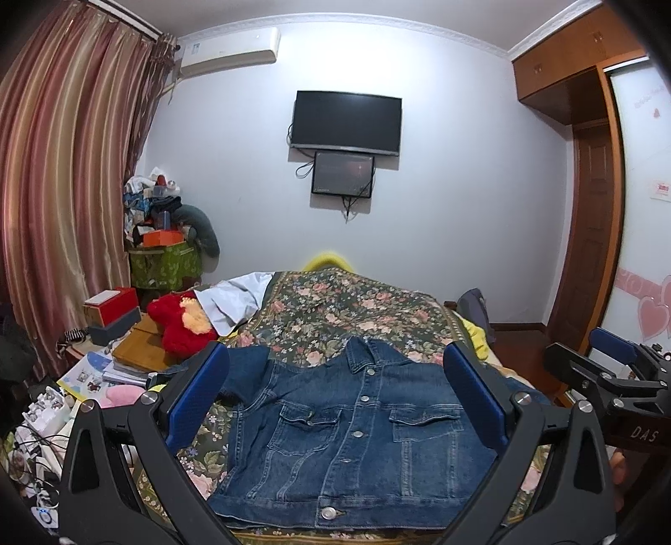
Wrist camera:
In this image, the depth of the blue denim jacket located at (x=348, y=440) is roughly 353 millimetres.
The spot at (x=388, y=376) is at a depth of 543 millimetres.
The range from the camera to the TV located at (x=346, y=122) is 1528 millimetres.
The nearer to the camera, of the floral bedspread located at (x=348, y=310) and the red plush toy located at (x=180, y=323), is the red plush toy.
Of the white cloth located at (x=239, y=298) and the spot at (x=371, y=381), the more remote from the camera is the white cloth located at (x=239, y=298).
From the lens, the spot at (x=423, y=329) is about 744 millimetres away.
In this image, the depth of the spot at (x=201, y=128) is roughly 1598 millimetres.
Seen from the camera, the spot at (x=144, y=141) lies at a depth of 1539 millimetres.
